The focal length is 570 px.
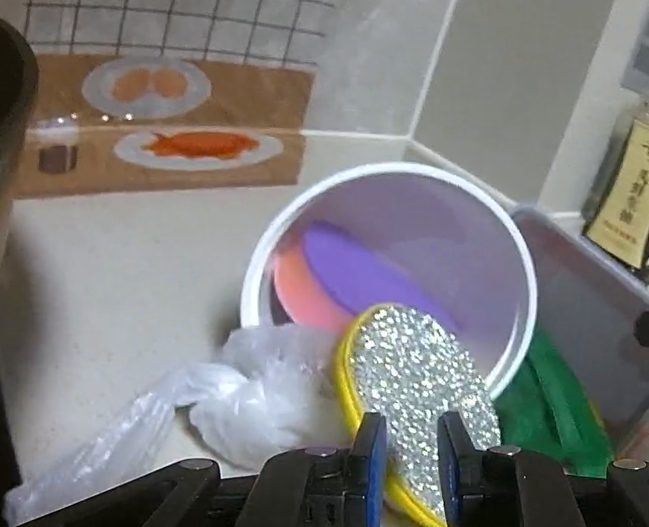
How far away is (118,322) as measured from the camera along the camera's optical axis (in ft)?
1.100

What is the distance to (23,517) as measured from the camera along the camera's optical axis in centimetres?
17.9

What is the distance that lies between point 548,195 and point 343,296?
0.332 meters

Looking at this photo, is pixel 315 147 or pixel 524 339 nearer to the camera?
pixel 524 339

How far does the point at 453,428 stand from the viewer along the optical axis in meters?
0.126

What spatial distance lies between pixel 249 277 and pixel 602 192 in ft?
1.381

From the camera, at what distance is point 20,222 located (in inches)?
15.84

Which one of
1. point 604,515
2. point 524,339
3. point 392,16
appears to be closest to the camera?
point 604,515

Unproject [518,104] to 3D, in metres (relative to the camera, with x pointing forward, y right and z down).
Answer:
(0.527, 0.189, -0.160)

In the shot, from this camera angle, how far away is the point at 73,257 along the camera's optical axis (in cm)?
38.2

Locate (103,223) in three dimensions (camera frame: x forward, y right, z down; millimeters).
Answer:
(431, -178, -32)

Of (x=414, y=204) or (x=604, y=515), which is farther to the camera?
(x=414, y=204)

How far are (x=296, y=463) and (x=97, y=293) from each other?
0.296 meters

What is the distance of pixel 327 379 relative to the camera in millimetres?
248

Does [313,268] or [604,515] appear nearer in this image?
[604,515]

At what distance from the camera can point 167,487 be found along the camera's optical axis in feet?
0.284

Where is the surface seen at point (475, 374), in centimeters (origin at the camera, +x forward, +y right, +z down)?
(25.8, 7.1, 5.2)

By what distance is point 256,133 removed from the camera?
53.7 cm

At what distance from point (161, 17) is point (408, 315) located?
348 millimetres

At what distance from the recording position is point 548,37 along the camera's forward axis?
0.488 m

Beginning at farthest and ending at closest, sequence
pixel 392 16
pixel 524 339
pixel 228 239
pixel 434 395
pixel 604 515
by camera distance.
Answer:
pixel 392 16
pixel 228 239
pixel 524 339
pixel 434 395
pixel 604 515

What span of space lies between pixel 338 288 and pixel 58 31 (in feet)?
1.053

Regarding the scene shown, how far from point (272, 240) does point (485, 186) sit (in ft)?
1.186
